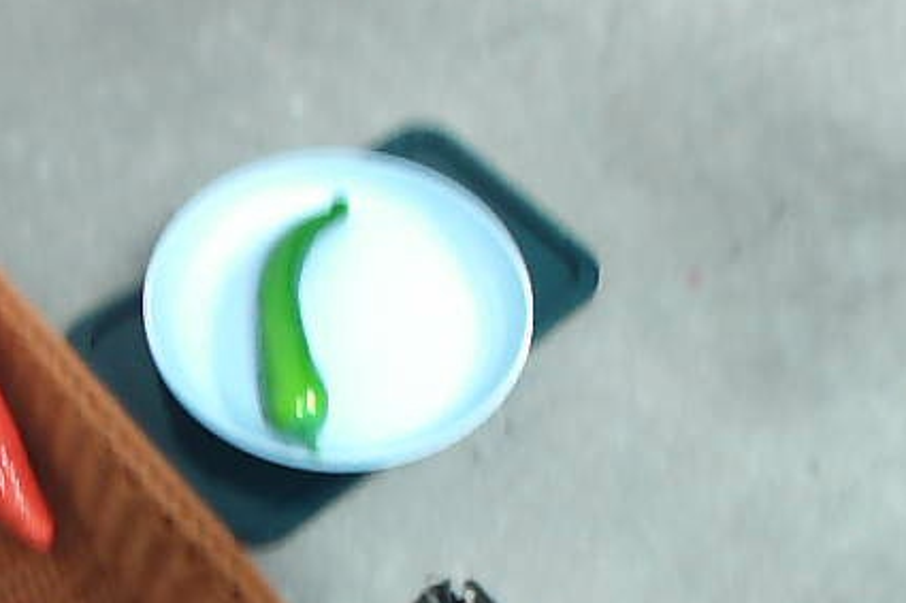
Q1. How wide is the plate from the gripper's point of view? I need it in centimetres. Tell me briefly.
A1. Roughly 20.1 centimetres.

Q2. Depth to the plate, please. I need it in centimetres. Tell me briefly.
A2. 53.3 centimetres.

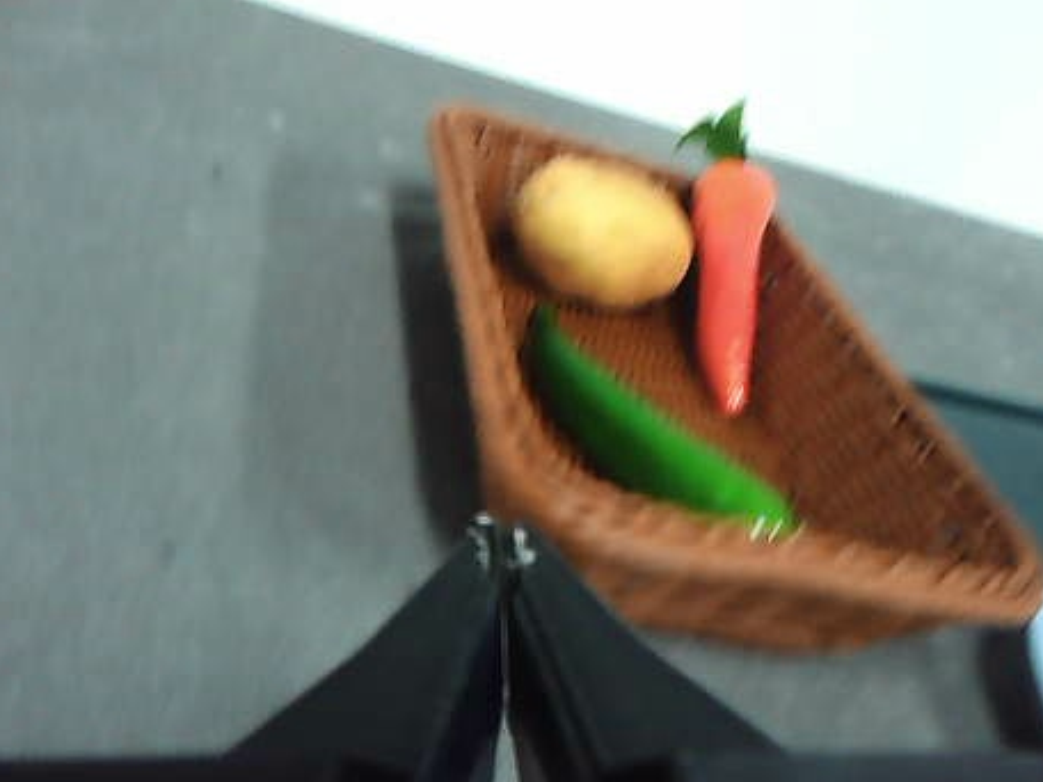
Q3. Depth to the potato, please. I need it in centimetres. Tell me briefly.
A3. 44.5 centimetres.

